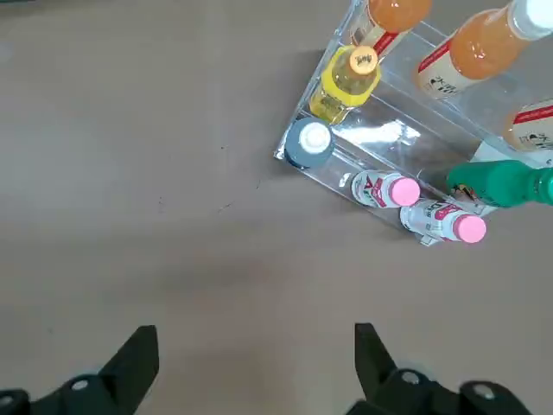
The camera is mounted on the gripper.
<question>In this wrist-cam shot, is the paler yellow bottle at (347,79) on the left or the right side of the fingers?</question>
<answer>Going by the photo, right.</answer>
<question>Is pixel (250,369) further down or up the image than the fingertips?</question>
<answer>In the image, pixel (250,369) appears further down.</answer>
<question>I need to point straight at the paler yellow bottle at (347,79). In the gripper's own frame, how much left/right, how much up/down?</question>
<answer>Go 0.083 meters to the right and 0.168 meters up.</answer>
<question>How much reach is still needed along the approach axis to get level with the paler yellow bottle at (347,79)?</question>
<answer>0.222 meters ahead.</answer>
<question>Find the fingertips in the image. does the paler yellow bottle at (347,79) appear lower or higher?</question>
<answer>The paler yellow bottle at (347,79) is higher in the image.</answer>
